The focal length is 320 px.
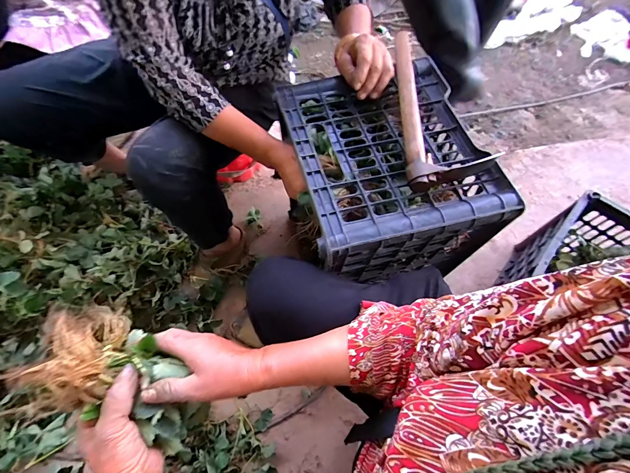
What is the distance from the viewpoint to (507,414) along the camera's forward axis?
0.613 feet

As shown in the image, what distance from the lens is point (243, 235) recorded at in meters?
0.91

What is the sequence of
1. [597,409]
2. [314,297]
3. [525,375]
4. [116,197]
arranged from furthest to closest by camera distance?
[116,197] → [314,297] → [525,375] → [597,409]

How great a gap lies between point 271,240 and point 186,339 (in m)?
0.62

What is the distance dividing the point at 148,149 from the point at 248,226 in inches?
18.62

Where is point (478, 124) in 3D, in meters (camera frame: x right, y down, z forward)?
(0.623, -0.426, 1.210)

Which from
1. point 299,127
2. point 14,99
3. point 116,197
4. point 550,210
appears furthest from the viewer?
point 550,210

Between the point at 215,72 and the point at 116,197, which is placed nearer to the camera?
the point at 215,72

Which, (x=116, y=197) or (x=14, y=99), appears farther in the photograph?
(x=116, y=197)

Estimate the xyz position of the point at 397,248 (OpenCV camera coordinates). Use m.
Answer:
(0.126, 0.018, 0.485)

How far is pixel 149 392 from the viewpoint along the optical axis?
330 mm

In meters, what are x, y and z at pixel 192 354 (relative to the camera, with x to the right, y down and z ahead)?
(-0.132, 0.126, 0.341)

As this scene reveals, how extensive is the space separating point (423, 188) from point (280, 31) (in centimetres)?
40.5

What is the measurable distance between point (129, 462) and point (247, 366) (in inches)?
5.32

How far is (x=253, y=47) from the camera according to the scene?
58.2cm

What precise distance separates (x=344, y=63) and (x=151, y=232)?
2.138 ft

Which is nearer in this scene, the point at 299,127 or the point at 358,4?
the point at 299,127

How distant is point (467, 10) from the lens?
35.98 inches

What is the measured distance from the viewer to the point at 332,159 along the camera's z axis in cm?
48.7

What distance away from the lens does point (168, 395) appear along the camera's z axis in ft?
1.08

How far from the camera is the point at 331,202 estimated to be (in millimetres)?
445

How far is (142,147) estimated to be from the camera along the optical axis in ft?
1.62

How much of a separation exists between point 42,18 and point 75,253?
1.764 feet
